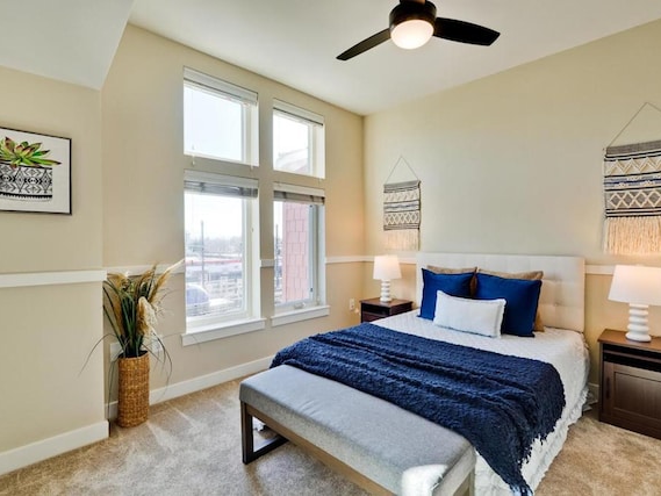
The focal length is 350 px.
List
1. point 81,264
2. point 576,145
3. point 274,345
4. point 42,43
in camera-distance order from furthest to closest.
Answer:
point 274,345
point 576,145
point 81,264
point 42,43

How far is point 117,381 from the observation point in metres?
2.55

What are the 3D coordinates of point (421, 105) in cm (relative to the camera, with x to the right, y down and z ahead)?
(103, -163, 394)

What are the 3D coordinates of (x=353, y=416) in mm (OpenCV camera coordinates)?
(109, 790, 1622)

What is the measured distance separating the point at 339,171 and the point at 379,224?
84cm

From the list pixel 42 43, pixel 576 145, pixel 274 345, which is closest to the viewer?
pixel 42 43

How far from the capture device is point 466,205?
3598 mm

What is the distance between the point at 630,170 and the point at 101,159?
388 cm

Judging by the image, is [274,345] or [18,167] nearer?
[18,167]

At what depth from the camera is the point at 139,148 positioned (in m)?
2.70

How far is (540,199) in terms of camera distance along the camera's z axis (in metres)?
3.11

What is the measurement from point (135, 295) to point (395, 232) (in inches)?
111

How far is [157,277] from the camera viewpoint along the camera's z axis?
275cm

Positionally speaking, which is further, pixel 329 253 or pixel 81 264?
pixel 329 253

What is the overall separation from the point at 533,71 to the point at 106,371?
432 cm

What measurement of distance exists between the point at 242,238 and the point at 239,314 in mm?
750

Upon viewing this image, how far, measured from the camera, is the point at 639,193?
102 inches

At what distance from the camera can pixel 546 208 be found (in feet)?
10.1

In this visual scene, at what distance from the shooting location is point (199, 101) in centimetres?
312

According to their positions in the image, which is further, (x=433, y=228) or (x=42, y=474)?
(x=433, y=228)

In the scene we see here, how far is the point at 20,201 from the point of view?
6.68 ft

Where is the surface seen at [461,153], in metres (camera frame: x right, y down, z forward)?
(1.38, -0.99, 3.63)

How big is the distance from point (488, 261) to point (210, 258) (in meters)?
2.62
